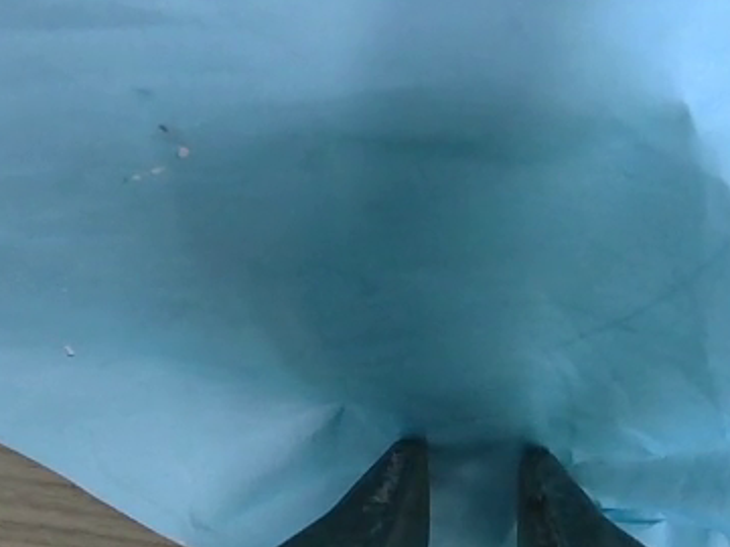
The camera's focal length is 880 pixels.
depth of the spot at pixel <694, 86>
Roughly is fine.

13 centimetres.

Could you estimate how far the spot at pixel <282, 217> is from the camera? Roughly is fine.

13 centimetres.

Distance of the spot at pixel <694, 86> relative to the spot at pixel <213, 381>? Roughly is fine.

8 centimetres.

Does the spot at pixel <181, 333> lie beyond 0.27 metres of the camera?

No.

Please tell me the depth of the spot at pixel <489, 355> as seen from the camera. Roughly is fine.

14 centimetres.

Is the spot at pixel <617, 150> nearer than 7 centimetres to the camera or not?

No.

